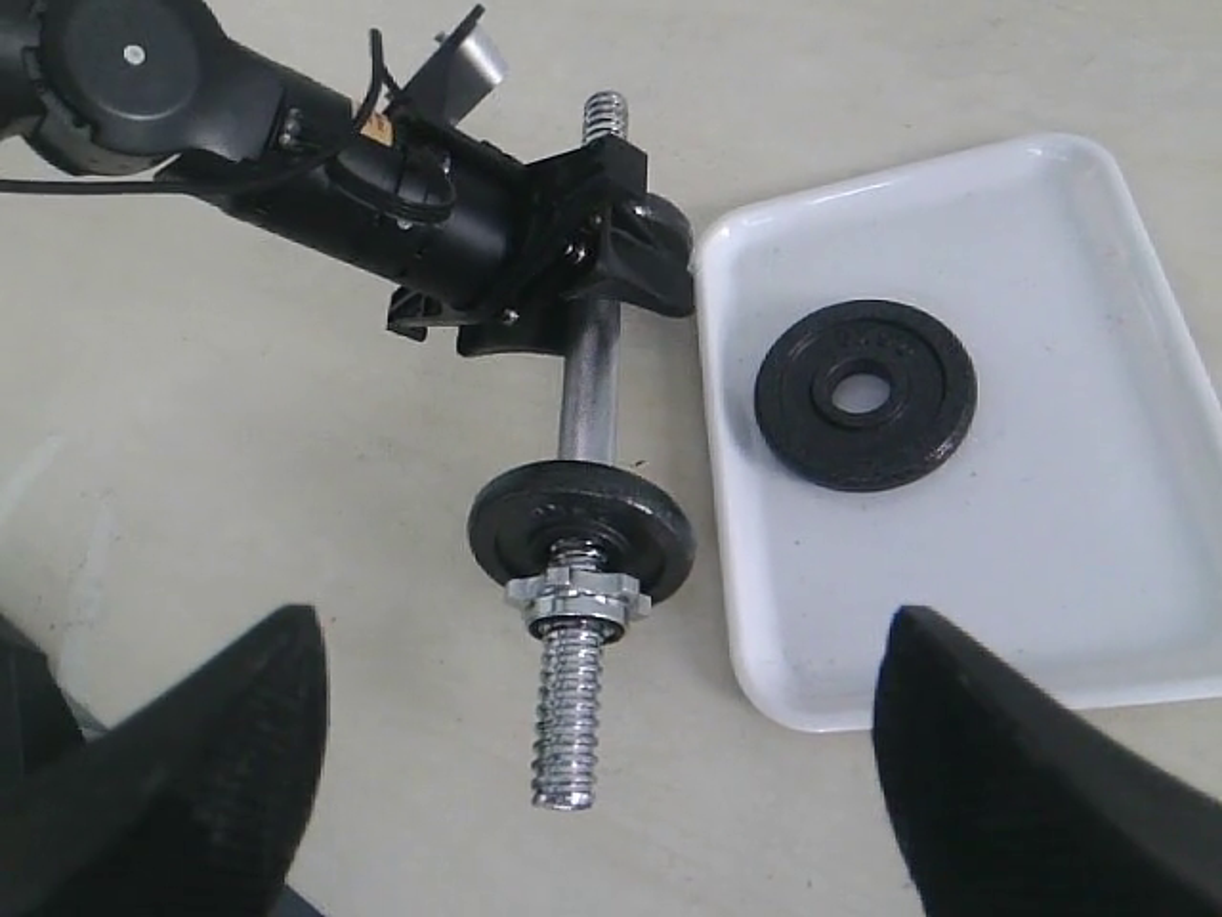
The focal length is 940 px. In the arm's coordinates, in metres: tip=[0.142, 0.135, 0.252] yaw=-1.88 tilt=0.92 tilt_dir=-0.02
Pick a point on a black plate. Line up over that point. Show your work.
Black plate: pixel (863, 398)
Spot straight below the gripper: (849, 858)
Offset right in the picture ≈ 0.030 m
Offset up in the picture ≈ 0.184 m
Picture right, in the arm's axes = (cos(yaw), sin(yaw)) = (cos(-1.88), sin(-1.88)) = (-0.304, -0.953)
Picture up, in the arm's axes = (-sin(yaw), cos(yaw)) = (0.953, -0.304)
Move = offset right × picture right + offset up × picture up = 0.030 × (-0.304, -0.953) + 0.184 × (0.953, -0.304) = (0.166, -0.085) m
New position = tip + move = (0.142, 0.135) + (0.166, -0.085) = (0.308, 0.050) m
Length of the move = √(0.166² + (-0.085)²) = 0.186 m
Already lined up (within 0.02 m)? 0.186 ≥ 0.02, so no
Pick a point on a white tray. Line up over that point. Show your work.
White tray: pixel (1127, 631)
Spot straight below the gripper: (849, 858)
Offset right in the picture ≈ 0.107 m
Offset up in the picture ≈ 0.072 m
Picture right, in the arm's axes = (cos(yaw), sin(yaw)) = (cos(-1.88), sin(-1.88)) = (-0.304, -0.953)
Picture up, in the arm's axes = (-sin(yaw), cos(yaw)) = (0.953, -0.304)
Move = offset right × picture right + offset up × picture up = 0.107 × (-0.304, -0.953) + 0.072 × (0.953, -0.304) = (0.036, -0.124) m
New position = tip + move = (0.142, 0.135) + (0.036, -0.124) = (0.178, 0.011) m
Length of the move = √(0.036² + (-0.124)²) = 0.129 m
Already lined up (within 0.02 m)? 0.129 ≥ 0.02, so no
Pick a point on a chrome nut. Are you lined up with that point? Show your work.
Chrome nut: pixel (575, 597)
Spot straight below the gripper: (849, 858)
Offset right in the picture ≈ -0.059 m
Offset up in the picture ≈ 0.062 m
Picture right, in the arm's axes = (cos(yaw), sin(yaw)) = (cos(-1.88), sin(-1.88)) = (-0.304, -0.953)
Picture up, in the arm's axes = (-sin(yaw), cos(yaw)) = (0.953, -0.304)
Move = offset right × picture right + offset up × picture up = -0.059 × (-0.304, -0.953) + 0.062 × (0.953, -0.304) = (0.077, 0.037) m
New position = tip + move = (0.142, 0.135) + (0.077, 0.037) = (0.219, 0.172) m
Length of the move = √(0.077² + 0.037²) = 0.085 m
Lined up (within 0.02 m)? 0.085 ≥ 0.02, so no
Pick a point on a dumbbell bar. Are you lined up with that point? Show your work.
Dumbbell bar: pixel (590, 394)
Spot straight below the gripper: (849, 858)
Offset right in the picture ≈ -0.062 m
Offset up in the picture ≈ 0.144 m
Picture right, in the arm's axes = (cos(yaw), sin(yaw)) = (cos(-1.88), sin(-1.88)) = (-0.304, -0.953)
Picture up, in the arm's axes = (-sin(yaw), cos(yaw)) = (0.953, -0.304)
Move = offset right × picture right + offset up × picture up = -0.062 × (-0.304, -0.953) + 0.144 × (0.953, -0.304) = (0.156, 0.015) m
New position = tip + move = (0.142, 0.135) + (0.156, 0.015) = (0.298, 0.150) m
Length of the move = √(0.156² + 0.015²) = 0.157 m
Lined up (within 0.02 m)? 0.157 ≥ 0.02, so no
